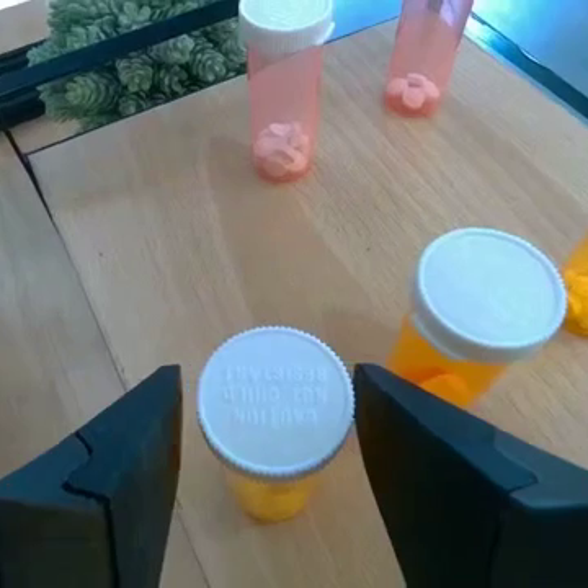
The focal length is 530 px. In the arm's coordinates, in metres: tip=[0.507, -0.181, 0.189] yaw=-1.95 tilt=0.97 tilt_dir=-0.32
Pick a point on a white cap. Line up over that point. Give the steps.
White cap: at (275, 389)
Going straight down, the gripper lands at: (276, 383)
Gap right in the image: about 0.000 m
Gap up in the image: about -0.010 m
Image right, in the arm's axes = (cos(yaw), sin(yaw)) = (cos(-1.95), sin(-1.95)) = (-0.370, -0.929)
Image up, in the arm's axes = (-sin(yaw), cos(yaw)) = (0.929, -0.370)
Move = gap right * image right + gap up * image up = 0.000 * (-0.370, -0.929) + (-0.010) * (0.929, -0.370) = (-0.009, 0.004) m
Goal = tip + move = (0.507, -0.181) + (-0.009, 0.004) = (0.498, -0.177) m
Length of the move = sqrt((-0.009)^2 + 0.004^2) = 0.010 m
Lined up before moving (within 0.02 m)? 0.010 < 0.02, so yes
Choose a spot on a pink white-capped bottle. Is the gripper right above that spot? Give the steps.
Pink white-capped bottle: at (283, 25)
Going straight down, the gripper lands at: (276, 383)
Gap right in the image: about 0.007 m
Gap up in the image: about 0.095 m
Image right, in the arm's axes = (cos(yaw), sin(yaw)) = (cos(-1.95), sin(-1.95)) = (-0.370, -0.929)
Image up, in the arm's axes = (-sin(yaw), cos(yaw)) = (0.929, -0.370)
Move = gap right * image right + gap up * image up = 0.007 * (-0.370, -0.929) + 0.095 * (0.929, -0.370) = (0.086, -0.042) m
Goal = tip + move = (0.507, -0.181) + (0.086, -0.042) = (0.593, -0.223) m
Length of the move = sqrt(0.086^2 + (-0.042)^2) = 0.096 m
Lined up (within 0.02 m)? 0.096 >= 0.02, so no
